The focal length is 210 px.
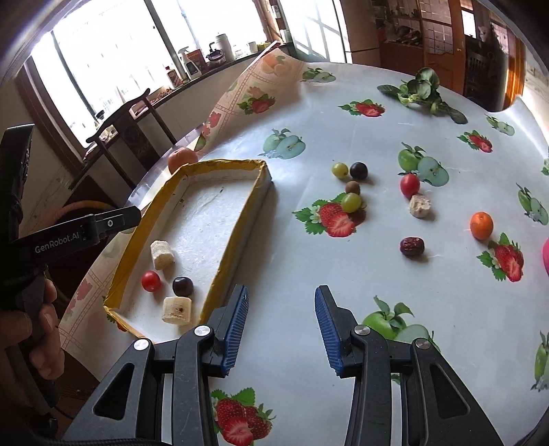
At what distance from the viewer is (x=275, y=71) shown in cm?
44.5

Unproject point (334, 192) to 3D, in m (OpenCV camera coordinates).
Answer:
(0.077, -0.061, 0.291)

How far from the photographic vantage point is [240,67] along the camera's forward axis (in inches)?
44.59

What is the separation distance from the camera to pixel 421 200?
23.0 centimetres

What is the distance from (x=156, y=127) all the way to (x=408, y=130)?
1.277m

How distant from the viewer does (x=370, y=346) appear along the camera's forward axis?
67mm

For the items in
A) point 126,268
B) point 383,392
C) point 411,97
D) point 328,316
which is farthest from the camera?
point 411,97

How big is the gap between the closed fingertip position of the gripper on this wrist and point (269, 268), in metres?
0.121

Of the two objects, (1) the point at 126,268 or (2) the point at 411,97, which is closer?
(1) the point at 126,268

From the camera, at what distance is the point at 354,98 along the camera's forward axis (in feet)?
1.215

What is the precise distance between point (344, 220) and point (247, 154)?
249 millimetres

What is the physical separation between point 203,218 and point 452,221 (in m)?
0.372

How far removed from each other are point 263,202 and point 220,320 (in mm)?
245

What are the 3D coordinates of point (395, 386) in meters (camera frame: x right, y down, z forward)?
(0.104, 0.135, 0.133)

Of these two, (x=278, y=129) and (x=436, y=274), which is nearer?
(x=436, y=274)

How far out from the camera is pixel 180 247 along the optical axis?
30.4 cm

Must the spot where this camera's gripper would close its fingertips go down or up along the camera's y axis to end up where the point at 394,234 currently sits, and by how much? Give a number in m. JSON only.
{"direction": "up", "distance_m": 0.038}

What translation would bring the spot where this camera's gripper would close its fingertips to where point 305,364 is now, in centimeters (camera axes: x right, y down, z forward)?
(2.3, 8.5, 4.3)

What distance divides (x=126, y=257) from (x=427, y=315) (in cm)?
41.2

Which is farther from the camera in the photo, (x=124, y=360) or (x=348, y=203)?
(x=348, y=203)

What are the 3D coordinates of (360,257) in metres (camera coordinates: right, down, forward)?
(0.091, 0.024, 0.226)

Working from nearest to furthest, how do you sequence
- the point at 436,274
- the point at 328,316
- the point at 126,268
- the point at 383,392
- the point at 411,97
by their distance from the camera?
the point at 383,392, the point at 328,316, the point at 436,274, the point at 126,268, the point at 411,97

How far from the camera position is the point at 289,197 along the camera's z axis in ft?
1.008

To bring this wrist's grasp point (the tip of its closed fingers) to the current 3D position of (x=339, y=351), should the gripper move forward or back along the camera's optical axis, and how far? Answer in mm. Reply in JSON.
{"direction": "back", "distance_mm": 58}

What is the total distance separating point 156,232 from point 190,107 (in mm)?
1189

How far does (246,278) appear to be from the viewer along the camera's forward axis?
0.249m

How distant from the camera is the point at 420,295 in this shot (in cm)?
17.8
